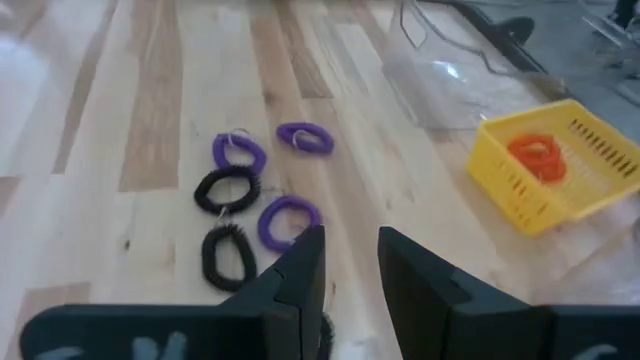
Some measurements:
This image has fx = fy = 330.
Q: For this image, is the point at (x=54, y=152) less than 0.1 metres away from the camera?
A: No
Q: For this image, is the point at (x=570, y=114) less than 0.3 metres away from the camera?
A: No
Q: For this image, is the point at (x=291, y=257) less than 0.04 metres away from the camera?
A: No
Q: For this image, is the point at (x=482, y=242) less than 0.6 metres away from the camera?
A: Yes
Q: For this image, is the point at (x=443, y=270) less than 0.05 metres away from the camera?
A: No
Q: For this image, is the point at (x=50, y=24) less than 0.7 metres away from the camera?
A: Yes
